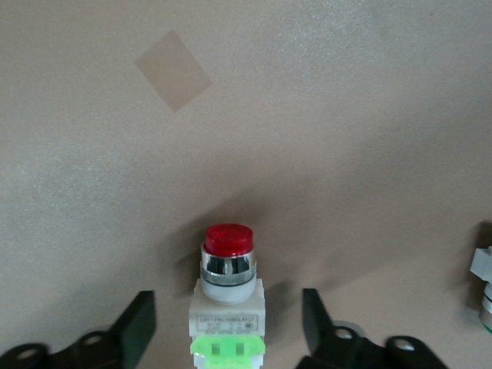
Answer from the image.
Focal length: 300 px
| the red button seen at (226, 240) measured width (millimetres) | 22 |
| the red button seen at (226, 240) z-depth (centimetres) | 13.8 |
